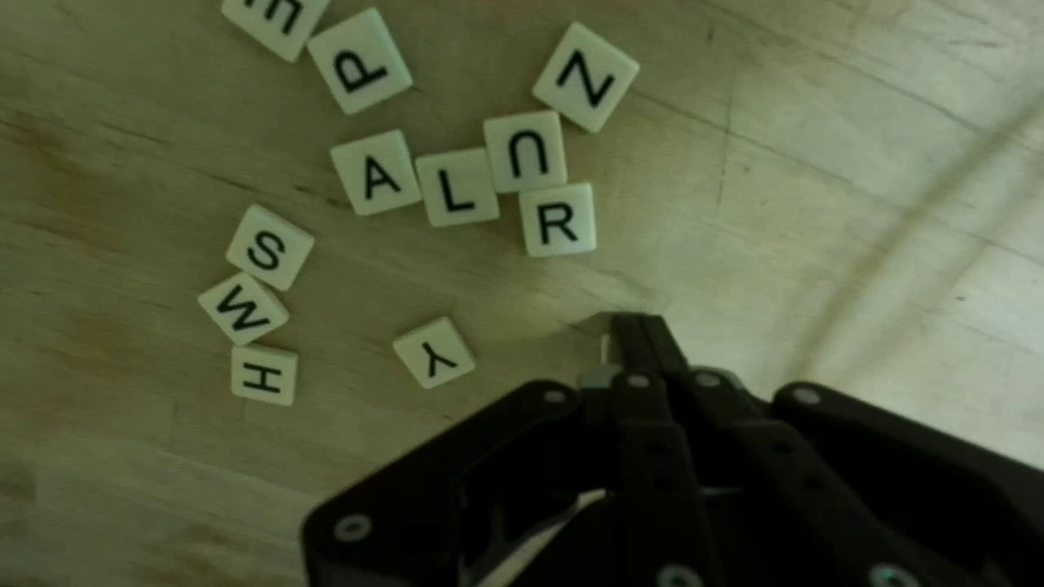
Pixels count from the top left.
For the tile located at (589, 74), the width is 0.7 in.
